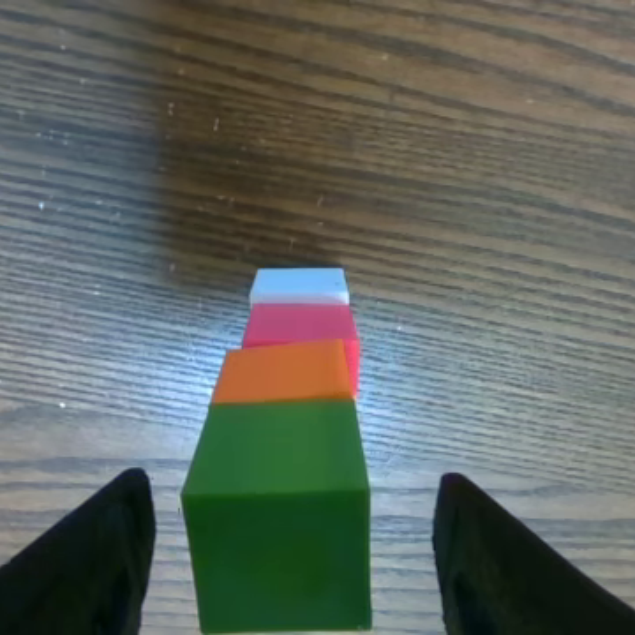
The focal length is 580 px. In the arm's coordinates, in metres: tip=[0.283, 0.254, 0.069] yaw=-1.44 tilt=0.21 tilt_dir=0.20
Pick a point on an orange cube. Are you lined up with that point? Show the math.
Orange cube: pixel (284, 373)
Going straight down, the gripper lands at: (292, 501)
Offset right in the image ≈ -0.002 m
Offset up in the image ≈ 0.017 m
Image right, in the arm's axes = (cos(yaw), sin(yaw)) = (cos(-1.44), sin(-1.44)) = (0.130, -0.991)
Image up, in the arm's axes = (-sin(yaw), cos(yaw)) = (0.991, 0.130)
Move = offset right × image right + offset up × image up = -0.002 × (0.130, -0.991) + 0.017 × (0.991, 0.130) = (0.017, 0.004) m
Target = tip + move = (0.283, 0.254) + (0.017, 0.004) = (0.300, 0.258) m
Distance to move = √(0.017² + 0.004²) = 0.017 m
Lined up (within 0.02 m)? 0.017 < 0.02, so yes
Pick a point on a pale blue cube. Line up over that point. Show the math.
Pale blue cube: pixel (300, 284)
Going straight down, the gripper lands at: (292, 501)
Offset right in the image ≈ 0.000 m
Offset up in the image ≈ 0.023 m
Image right, in the arm's axes = (cos(yaw), sin(yaw)) = (cos(-1.44), sin(-1.44)) = (0.130, -0.991)
Image up, in the arm's axes = (-sin(yaw), cos(yaw)) = (0.991, 0.130)
Move = offset right × image right + offset up × image up = 0.000 × (0.130, -0.991) + 0.023 × (0.991, 0.130) = (0.023, 0.003) m
Target = tip + move = (0.283, 0.254) + (0.023, 0.003) = (0.306, 0.257) m
Distance to move = √(0.023² + 0.003²) = 0.023 m
Lined up already (within 0.02 m)? 0.023 ≥ 0.02, so no
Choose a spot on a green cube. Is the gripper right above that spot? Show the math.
Green cube: pixel (279, 503)
Going straight down, the gripper lands at: (292, 501)
Offset right in the image ≈ -0.001 m
Offset up in the image ≈ 0.011 m
Image right, in the arm's axes = (cos(yaw), sin(yaw)) = (cos(-1.44), sin(-1.44)) = (0.130, -0.991)
Image up, in the arm's axes = (-sin(yaw), cos(yaw)) = (0.991, 0.130)
Move = offset right × image right + offset up × image up = -0.001 × (0.130, -0.991) + 0.011 × (0.991, 0.130) = (0.011, 0.002) m
Target = tip + move = (0.283, 0.254) + (0.011, 0.002) = (0.294, 0.256) m
Distance to move = √(0.011² + 0.002²) = 0.011 m
Lined up (within 0.02 m)? 0.011 < 0.02, so yes
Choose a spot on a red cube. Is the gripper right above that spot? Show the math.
Red cube: pixel (300, 325)
Going straight down, the gripper lands at: (292, 501)
Offset right in the image ≈ 0.001 m
Offset up in the image ≈ 0.020 m
Image right, in the arm's axes = (cos(yaw), sin(yaw)) = (cos(-1.44), sin(-1.44)) = (0.130, -0.991)
Image up, in the arm's axes = (-sin(yaw), cos(yaw)) = (0.991, 0.130)
Move = offset right × image right + offset up × image up = 0.001 × (0.130, -0.991) + 0.020 × (0.991, 0.130) = (0.020, 0.002) m
Target = tip + move = (0.283, 0.254) + (0.020, 0.002) = (0.303, 0.256) m
Distance to move = √(0.020² + 0.002²) = 0.02010 m
Lined up (within 0.02 m)? 0.02010 ≥ 0.02, so no
